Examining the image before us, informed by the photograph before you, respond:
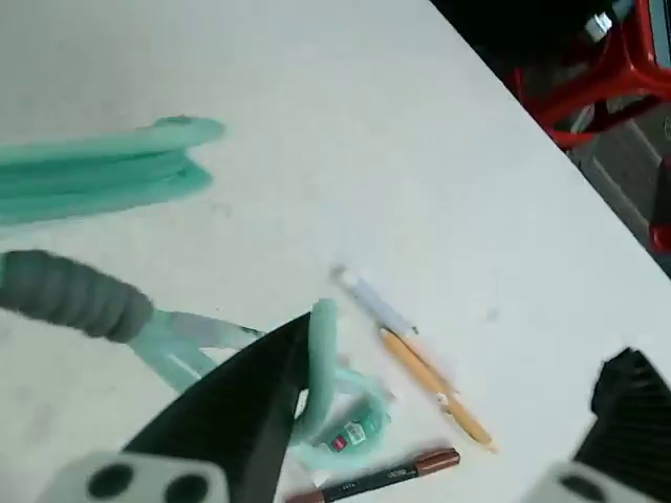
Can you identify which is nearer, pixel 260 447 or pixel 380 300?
pixel 260 447

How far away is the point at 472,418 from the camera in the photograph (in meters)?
0.387

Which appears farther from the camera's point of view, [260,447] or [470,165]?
[470,165]

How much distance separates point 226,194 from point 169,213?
39 millimetres

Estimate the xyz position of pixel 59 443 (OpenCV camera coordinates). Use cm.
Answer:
(-16.7, 11.1, 27.3)

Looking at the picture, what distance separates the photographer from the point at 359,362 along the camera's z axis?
0.351 metres

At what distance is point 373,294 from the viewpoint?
35.8 cm

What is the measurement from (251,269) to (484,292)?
198mm

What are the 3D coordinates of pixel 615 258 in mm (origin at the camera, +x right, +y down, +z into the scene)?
(262, 6, 463)

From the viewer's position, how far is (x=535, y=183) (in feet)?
1.394

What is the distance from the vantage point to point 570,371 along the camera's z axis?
43.3 centimetres

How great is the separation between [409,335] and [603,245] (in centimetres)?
22.8

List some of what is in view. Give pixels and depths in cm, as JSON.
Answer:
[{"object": "glue stick", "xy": [346, 434], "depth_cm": 34.0}, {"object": "white pen", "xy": [372, 299], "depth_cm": 35.8}, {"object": "brown marker", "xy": [388, 477], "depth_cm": 34.7}, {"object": "yellow pencil", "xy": [435, 389], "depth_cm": 37.6}]

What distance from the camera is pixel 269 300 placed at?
12.89 inches

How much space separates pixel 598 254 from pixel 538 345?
11.2 cm

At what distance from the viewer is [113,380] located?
0.946ft

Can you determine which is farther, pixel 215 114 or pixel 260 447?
pixel 215 114

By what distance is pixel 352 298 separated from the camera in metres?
0.351
